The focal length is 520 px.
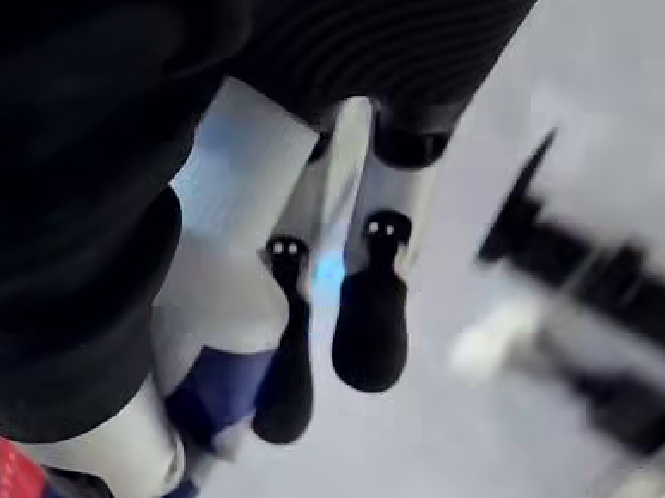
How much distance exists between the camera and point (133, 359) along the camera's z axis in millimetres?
69

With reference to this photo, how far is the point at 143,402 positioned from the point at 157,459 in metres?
0.015

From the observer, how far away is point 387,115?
10.5 cm

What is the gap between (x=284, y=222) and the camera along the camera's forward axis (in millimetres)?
134

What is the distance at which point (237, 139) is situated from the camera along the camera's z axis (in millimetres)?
91

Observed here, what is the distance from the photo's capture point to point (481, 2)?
7.8 cm

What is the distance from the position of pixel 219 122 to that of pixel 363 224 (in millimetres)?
54

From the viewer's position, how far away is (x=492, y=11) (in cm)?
8.0

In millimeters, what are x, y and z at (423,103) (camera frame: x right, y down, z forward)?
(15, -25, 100)

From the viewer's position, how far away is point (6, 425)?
2.58 inches

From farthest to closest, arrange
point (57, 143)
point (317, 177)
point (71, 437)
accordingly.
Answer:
point (317, 177) > point (71, 437) > point (57, 143)

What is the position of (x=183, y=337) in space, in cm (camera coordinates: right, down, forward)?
(-2.9, 1.7, 9.7)

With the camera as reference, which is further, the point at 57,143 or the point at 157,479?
the point at 157,479

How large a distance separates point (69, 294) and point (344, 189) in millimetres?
86

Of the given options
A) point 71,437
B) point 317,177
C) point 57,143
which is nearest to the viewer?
point 57,143

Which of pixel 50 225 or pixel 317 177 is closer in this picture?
pixel 50 225

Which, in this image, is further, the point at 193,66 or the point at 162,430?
the point at 162,430

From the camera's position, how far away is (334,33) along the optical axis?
8.0cm

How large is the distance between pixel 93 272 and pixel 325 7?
46mm

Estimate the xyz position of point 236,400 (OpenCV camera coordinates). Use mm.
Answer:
(-20, 32, 105)

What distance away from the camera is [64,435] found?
0.069 m

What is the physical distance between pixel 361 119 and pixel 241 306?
0.049 metres
